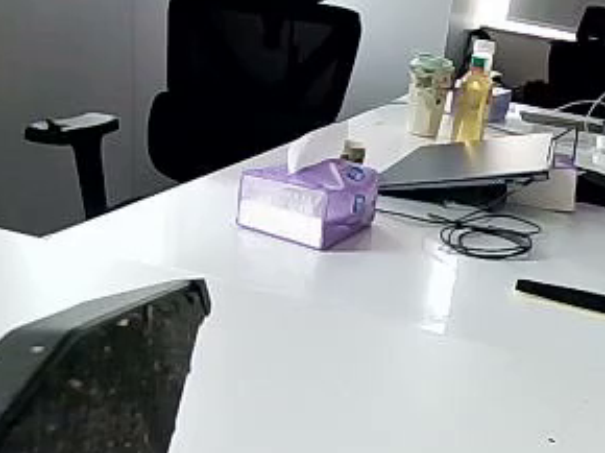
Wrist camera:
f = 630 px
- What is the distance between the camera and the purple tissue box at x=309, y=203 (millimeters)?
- 585 millimeters
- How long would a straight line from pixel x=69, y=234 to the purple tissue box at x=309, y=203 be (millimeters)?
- 200 millimeters
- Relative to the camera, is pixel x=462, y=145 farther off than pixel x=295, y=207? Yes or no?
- yes
